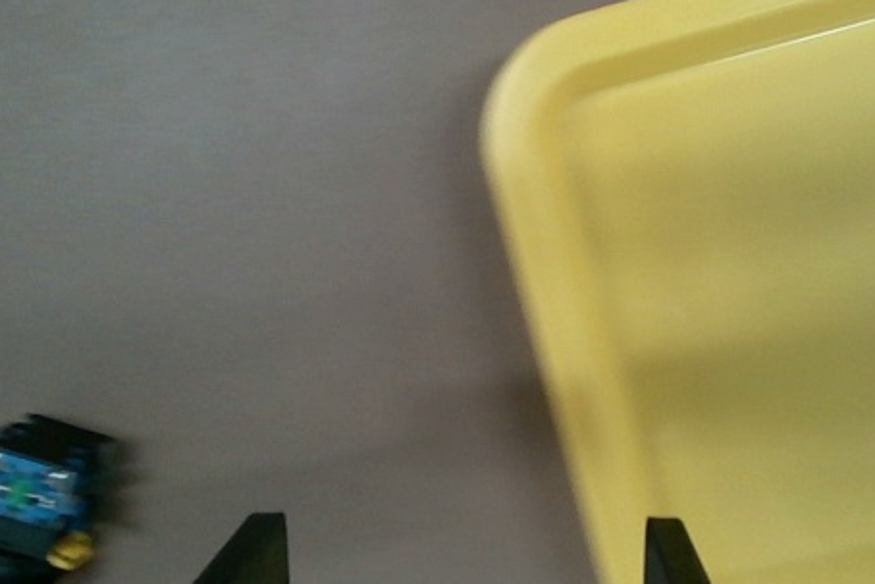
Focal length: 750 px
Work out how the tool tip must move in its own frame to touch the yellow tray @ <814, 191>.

Right 0.113 m, up 0.078 m, forward 0.101 m

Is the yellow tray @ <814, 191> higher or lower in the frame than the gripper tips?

Higher

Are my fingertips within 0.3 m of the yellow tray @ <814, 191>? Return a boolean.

True

